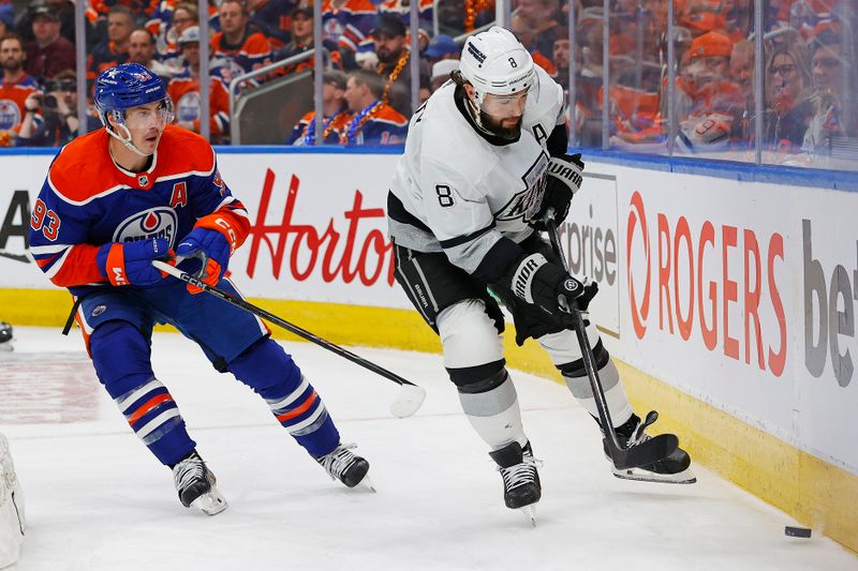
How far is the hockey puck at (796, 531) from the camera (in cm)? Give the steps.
Opposite edges: (784, 530), (812, 533)
Physical span ≈ 6.2 cm
Apparent span = sqrt((812 - 784)^2 + (533 - 530)^2) = 28 px
Focal length ≈ 2850 px
Distance from the camera = focal length * physical span / apparent span = 2850 * 6.2 / 28 = 631.1 cm
